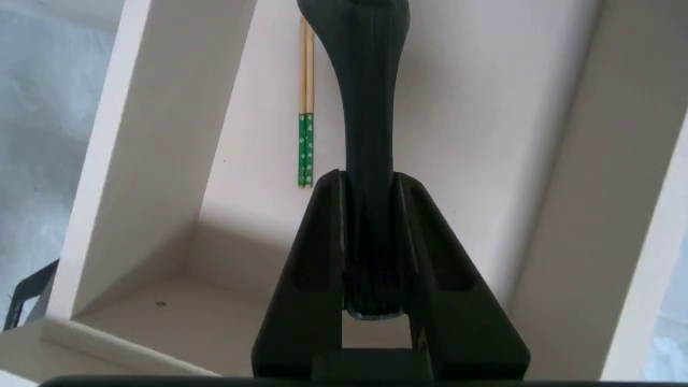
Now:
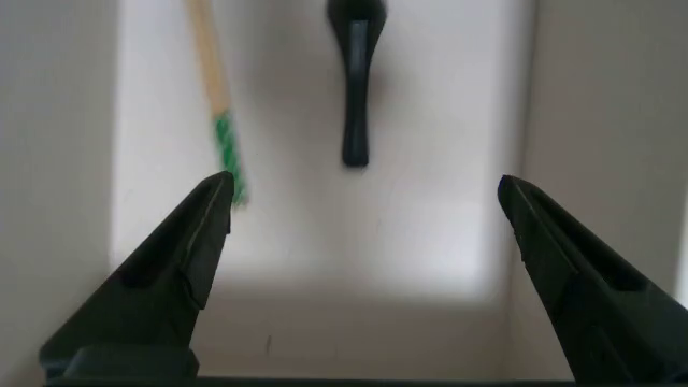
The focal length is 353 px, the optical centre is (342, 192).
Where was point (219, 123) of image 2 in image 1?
[304, 121]
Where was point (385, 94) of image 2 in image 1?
[438, 120]
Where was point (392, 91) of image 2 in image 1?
[444, 120]
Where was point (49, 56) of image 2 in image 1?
[203, 51]
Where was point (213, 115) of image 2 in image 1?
[300, 112]
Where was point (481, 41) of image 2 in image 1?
[526, 92]
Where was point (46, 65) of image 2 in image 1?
[200, 57]
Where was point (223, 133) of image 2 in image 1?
[305, 129]
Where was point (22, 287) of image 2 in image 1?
[152, 207]
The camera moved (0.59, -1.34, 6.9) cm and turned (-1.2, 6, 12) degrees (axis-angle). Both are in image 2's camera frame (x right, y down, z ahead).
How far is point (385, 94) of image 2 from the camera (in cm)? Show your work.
Match in image 1: (438, 120)
Lens distortion: small
Without the rotation = (438, 120) rotated by (1.2, -6, -12) degrees = (382, 100)
Parallax in y = 100 - 94 = 6 px, too small to triangulate
Estimated depth ≈ 28.0 cm
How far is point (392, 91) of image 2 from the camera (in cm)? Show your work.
Match in image 1: (444, 120)
Lens distortion: small
Without the rotation = (444, 120) rotated by (1.2, -6, -12) degrees = (388, 98)
Parallax in y = 98 - 91 = 7 px, too small to triangulate
Estimated depth ≈ 28.0 cm
